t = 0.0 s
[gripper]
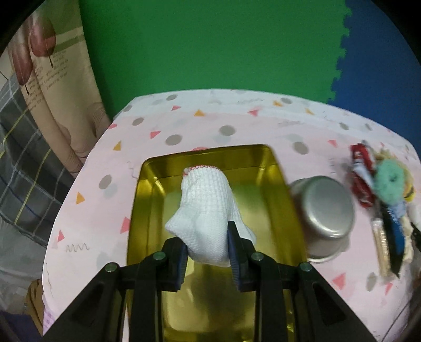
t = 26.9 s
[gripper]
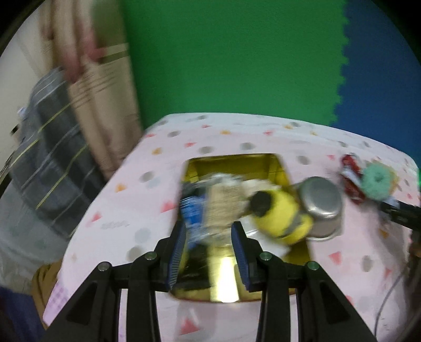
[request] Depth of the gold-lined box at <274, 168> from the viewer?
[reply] 11.6in
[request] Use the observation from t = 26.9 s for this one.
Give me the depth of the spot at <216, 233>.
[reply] 7.6in
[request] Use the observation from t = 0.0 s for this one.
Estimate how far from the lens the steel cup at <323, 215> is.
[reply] 5.8in
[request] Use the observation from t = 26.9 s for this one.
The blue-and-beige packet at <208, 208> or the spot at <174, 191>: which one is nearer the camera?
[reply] the blue-and-beige packet at <208, 208>
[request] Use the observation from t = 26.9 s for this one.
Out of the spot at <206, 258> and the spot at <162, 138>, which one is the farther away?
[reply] the spot at <162, 138>
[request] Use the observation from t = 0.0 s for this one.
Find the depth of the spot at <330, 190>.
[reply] 6.4in
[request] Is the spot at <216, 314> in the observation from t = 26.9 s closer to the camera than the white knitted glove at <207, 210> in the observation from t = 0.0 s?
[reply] no
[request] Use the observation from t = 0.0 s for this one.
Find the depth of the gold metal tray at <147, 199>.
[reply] 8.0in
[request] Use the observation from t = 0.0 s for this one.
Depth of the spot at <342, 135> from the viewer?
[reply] 10.7in
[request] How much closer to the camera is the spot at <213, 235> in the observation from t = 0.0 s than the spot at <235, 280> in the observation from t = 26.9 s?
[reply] 2.9in
